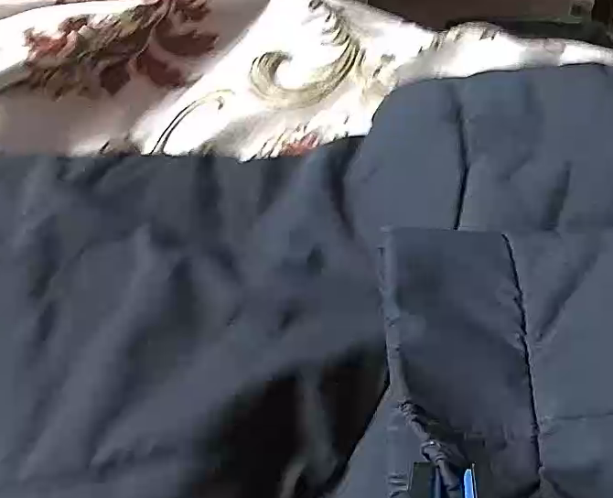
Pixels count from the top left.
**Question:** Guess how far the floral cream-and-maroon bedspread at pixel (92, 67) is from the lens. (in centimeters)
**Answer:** About 34.6 cm

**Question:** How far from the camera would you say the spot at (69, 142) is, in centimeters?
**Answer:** About 32.7 cm

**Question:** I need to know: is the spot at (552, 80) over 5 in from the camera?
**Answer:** Yep

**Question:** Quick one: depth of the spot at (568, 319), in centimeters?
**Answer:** About 13.4 cm

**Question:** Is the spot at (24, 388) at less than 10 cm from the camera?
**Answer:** Nope

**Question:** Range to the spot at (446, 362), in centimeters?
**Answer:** About 12.7 cm

